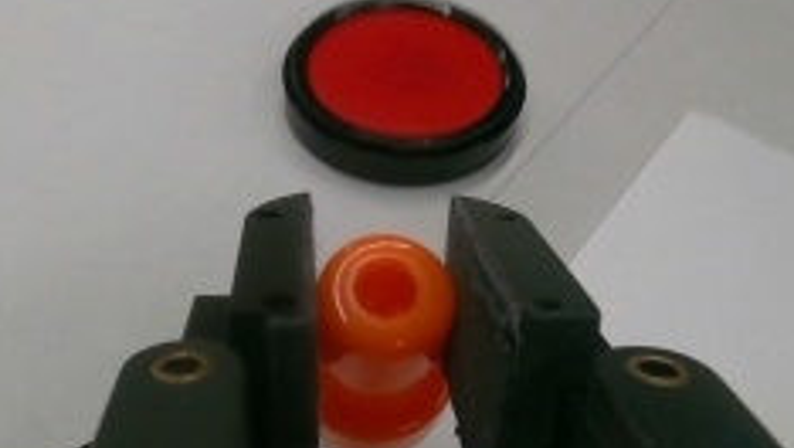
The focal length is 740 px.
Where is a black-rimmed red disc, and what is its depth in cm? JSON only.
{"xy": [402, 69], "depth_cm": 20.8}
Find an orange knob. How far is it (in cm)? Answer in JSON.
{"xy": [385, 286], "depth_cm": 10.6}
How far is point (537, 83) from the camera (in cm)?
22.4
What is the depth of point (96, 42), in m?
0.23
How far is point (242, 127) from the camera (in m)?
0.21
